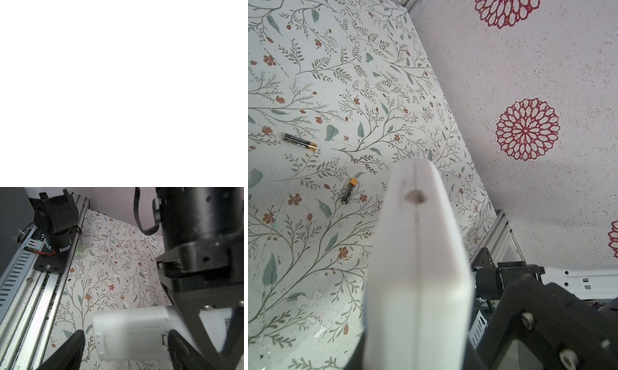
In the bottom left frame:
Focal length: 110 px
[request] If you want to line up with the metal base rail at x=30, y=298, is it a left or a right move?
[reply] Left
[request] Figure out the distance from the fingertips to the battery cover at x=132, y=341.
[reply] Around 1.1 cm
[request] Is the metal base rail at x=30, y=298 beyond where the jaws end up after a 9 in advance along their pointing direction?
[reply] No
